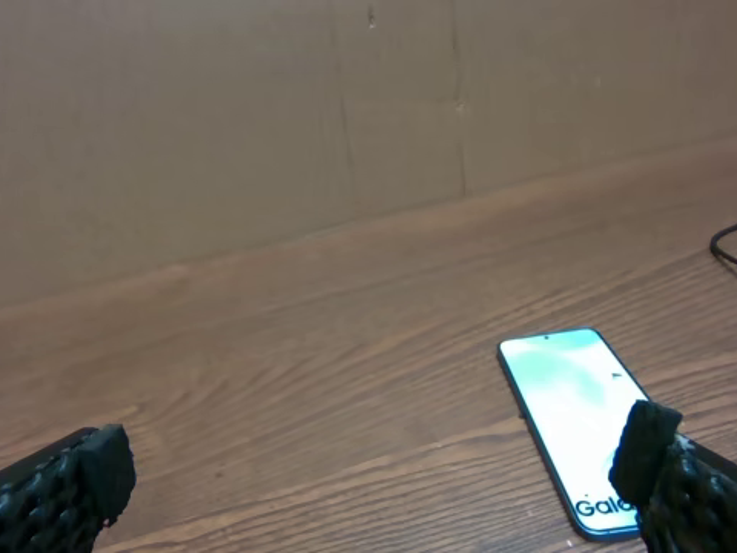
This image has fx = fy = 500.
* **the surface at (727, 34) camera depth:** 26.1 inches
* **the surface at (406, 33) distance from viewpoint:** 21.9 inches
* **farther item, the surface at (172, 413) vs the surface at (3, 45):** The surface at (3, 45)
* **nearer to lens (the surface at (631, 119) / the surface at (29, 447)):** The surface at (29, 447)
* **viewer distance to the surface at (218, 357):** 16.4 inches
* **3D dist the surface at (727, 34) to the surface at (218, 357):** 29.7 inches
